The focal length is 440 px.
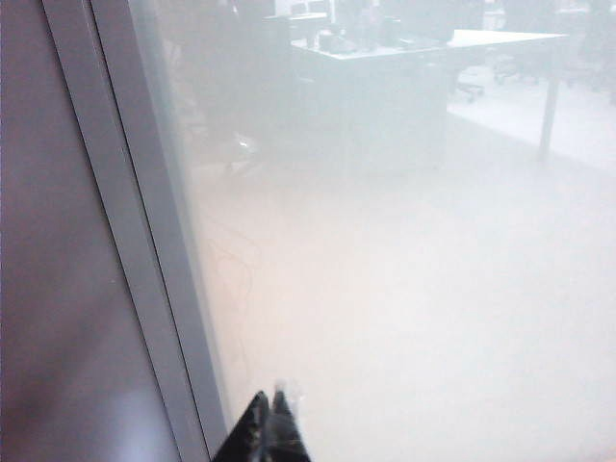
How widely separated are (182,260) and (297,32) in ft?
0.645

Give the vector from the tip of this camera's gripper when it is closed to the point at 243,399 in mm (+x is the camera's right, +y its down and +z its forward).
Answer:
(-64, 138, 355)

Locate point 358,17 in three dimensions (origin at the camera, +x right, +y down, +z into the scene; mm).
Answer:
(33, -156, 324)

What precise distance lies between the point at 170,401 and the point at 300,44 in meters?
0.331

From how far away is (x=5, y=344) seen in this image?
360 millimetres

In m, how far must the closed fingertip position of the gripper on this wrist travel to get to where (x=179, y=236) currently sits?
0.270

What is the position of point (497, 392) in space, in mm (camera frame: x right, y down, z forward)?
(214, 189, 512)

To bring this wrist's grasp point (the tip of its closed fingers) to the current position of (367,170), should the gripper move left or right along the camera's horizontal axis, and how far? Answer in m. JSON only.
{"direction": "right", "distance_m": 0.055}

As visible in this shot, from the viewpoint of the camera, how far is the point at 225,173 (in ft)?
1.174

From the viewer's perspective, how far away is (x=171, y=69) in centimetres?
31.9

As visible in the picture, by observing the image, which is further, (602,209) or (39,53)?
(602,209)

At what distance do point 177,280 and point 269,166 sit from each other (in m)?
0.121

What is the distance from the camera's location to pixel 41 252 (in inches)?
13.41

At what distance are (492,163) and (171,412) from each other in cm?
37.3

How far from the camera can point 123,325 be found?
1.207ft

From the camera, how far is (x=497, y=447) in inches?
21.81

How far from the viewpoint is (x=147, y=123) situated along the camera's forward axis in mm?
309

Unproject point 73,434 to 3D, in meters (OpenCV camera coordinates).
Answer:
(-0.219, 0.188, 0.401)

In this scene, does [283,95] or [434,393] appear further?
[434,393]

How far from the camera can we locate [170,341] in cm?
37.9

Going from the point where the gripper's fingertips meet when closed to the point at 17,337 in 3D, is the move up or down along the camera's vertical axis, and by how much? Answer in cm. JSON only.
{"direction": "down", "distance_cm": 5.2}

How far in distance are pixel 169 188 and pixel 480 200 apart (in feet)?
0.901

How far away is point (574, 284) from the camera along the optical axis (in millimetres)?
466

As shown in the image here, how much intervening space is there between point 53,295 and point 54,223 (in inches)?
2.47

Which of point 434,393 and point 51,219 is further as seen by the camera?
point 434,393
